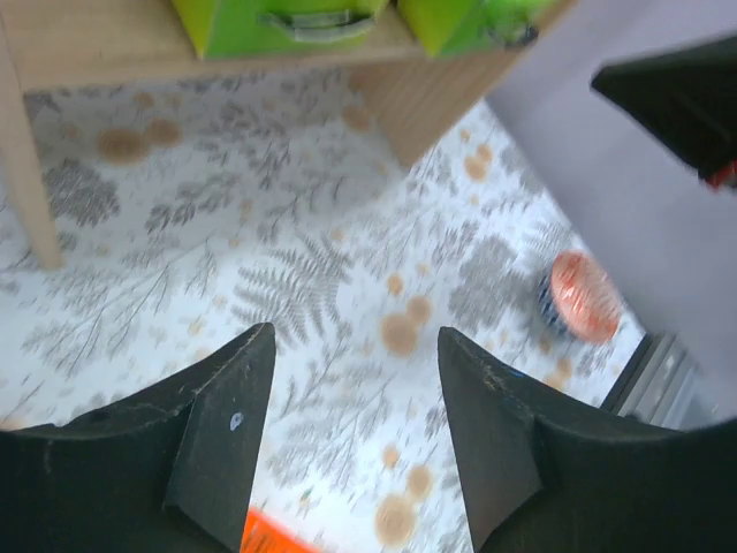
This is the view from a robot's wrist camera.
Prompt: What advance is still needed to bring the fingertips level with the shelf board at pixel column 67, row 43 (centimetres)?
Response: 10.7 cm

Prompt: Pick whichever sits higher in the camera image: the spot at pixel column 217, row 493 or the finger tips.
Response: the finger tips

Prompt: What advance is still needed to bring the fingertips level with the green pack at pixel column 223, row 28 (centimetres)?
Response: 12.7 cm

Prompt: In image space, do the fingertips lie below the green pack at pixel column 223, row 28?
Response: yes

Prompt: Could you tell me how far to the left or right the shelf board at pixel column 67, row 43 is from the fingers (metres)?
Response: 0.118 m to the left

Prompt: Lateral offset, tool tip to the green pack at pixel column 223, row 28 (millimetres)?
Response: 58 mm to the left

